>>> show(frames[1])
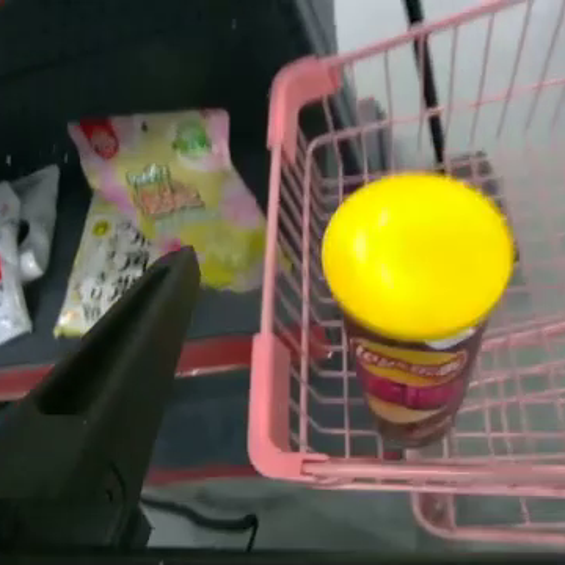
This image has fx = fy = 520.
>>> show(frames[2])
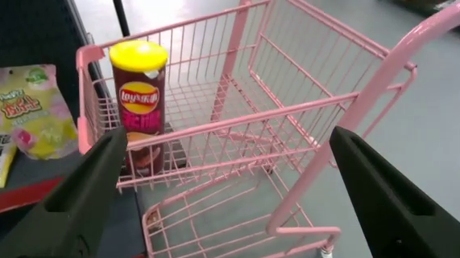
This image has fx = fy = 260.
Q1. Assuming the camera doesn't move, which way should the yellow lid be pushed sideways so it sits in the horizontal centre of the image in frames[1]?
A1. left

